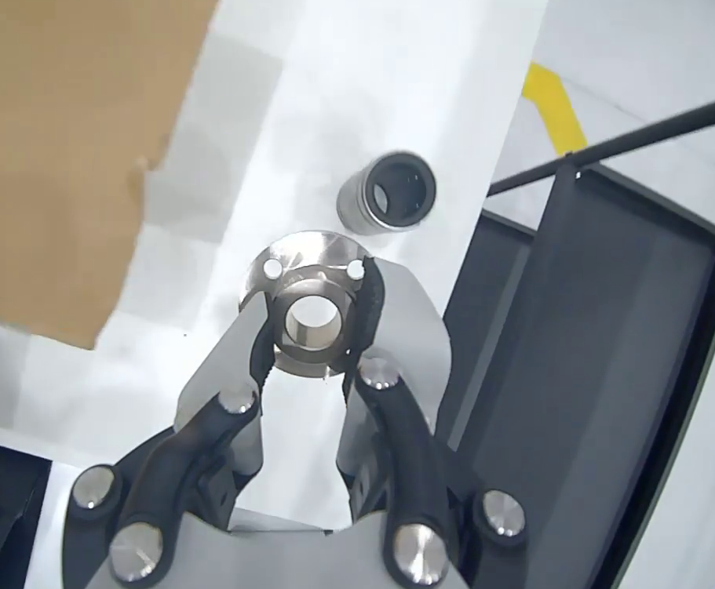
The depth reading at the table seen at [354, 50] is 29.4 cm.
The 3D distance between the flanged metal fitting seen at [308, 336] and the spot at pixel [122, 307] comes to 21.8 cm.
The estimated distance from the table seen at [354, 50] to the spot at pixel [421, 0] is 7.3 cm.
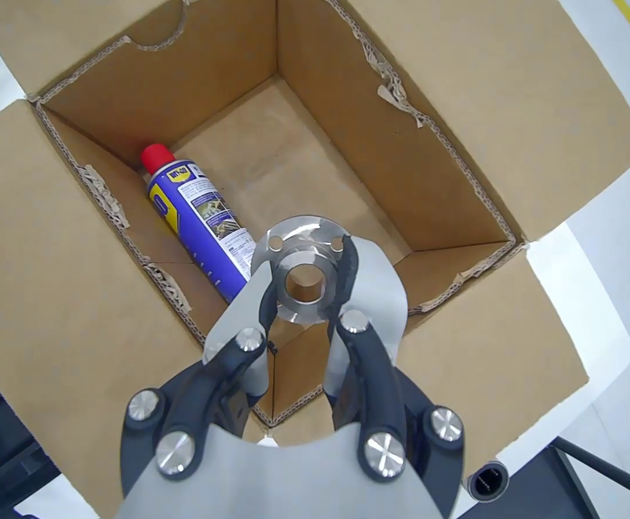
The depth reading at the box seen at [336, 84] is 26.6 cm.
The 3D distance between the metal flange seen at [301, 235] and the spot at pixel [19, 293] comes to 19.1 cm.
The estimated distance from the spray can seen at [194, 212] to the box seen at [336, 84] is 18.8 cm.
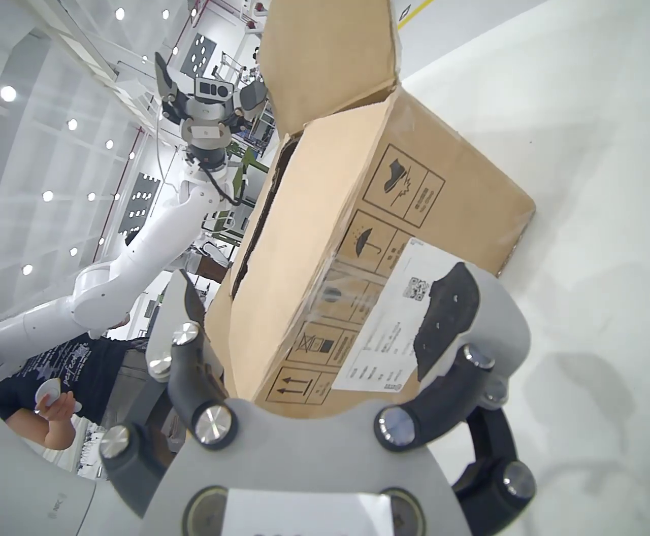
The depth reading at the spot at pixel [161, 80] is 28.6 cm.
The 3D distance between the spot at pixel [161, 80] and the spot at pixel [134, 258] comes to 29.4 cm.
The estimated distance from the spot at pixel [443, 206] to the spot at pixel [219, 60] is 716.2 cm.
